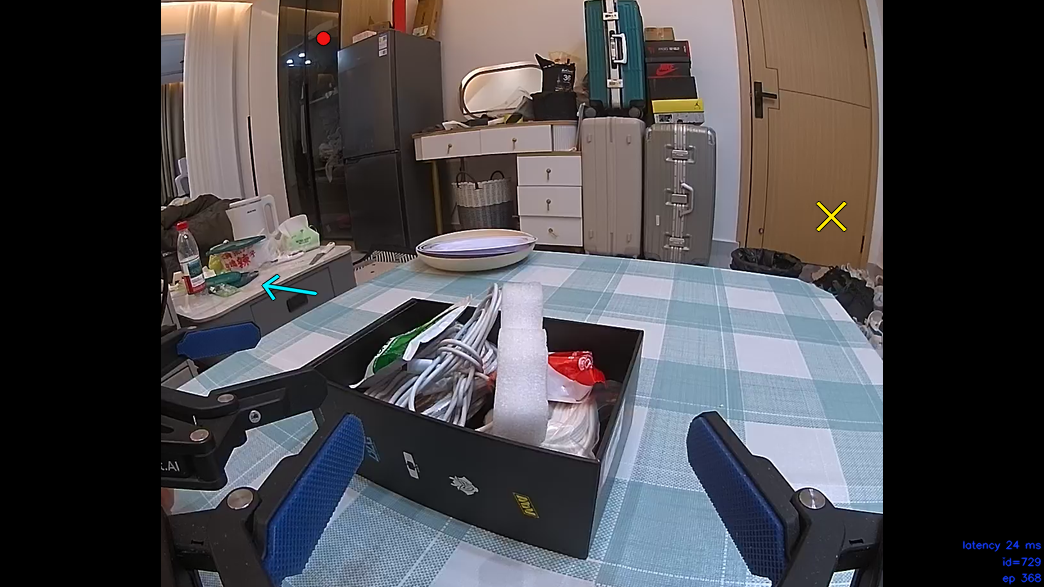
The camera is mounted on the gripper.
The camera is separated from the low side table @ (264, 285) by 0.9 meters.
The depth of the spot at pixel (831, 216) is 1.8 meters.
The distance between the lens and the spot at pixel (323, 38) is 2.2 meters.
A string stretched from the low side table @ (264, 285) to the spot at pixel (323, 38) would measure 2.4 meters.
